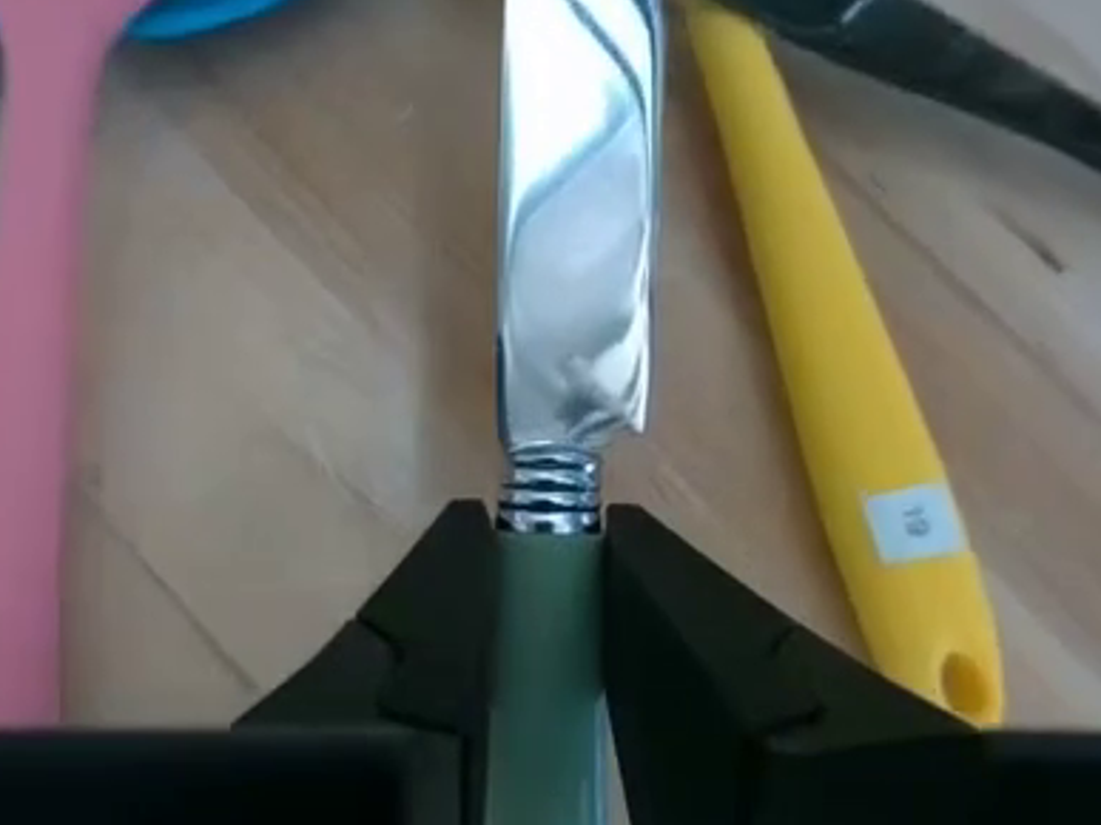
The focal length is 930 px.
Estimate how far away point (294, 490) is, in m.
0.13
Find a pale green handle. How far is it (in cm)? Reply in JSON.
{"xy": [544, 817], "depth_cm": 9.5}
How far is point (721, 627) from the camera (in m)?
0.07
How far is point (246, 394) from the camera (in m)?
0.13
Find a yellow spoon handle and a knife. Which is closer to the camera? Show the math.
Yellow spoon handle: pixel (897, 536), depth ≈ 12.7 cm
Knife: pixel (581, 7), depth ≈ 10.6 cm
Depths: 10.6 < 12.7
Closer to the camera: knife
